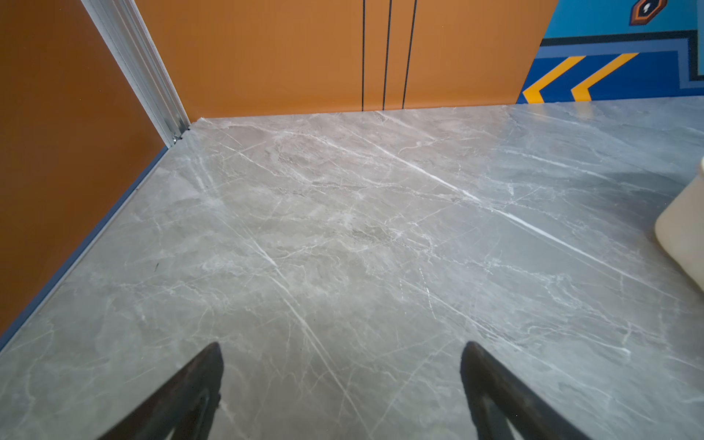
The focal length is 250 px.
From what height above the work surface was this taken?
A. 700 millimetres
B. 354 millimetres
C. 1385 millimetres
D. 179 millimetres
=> D
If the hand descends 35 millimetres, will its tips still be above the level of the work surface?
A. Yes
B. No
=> A
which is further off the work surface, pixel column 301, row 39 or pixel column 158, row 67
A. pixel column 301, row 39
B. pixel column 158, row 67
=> A
